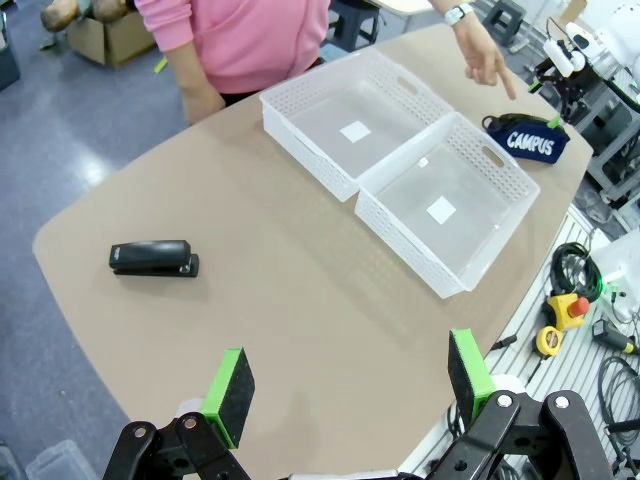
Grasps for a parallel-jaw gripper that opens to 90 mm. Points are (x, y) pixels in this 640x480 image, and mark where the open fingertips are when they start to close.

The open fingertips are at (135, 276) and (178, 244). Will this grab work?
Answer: No

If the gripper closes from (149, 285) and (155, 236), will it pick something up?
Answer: Yes

